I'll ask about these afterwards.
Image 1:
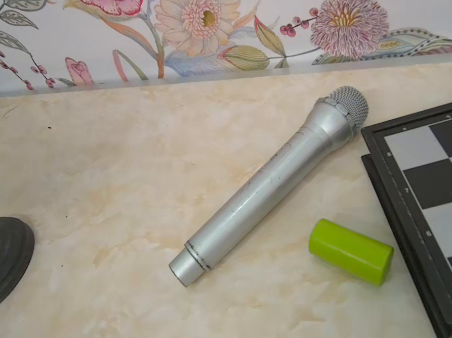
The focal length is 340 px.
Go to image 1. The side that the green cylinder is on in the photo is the right.
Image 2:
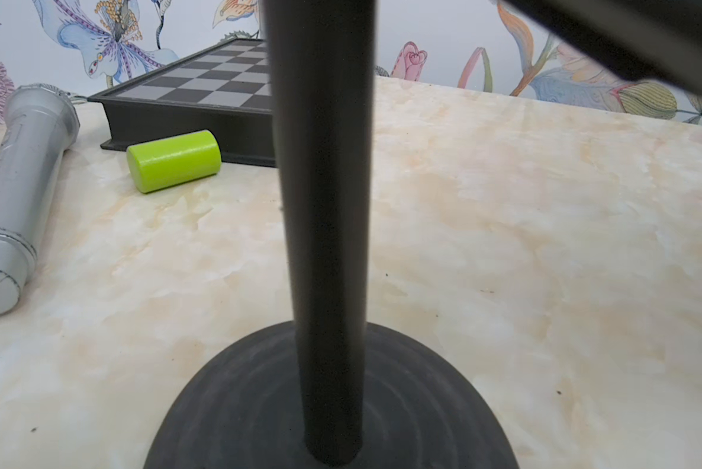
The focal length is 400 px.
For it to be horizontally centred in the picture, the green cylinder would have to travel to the right.
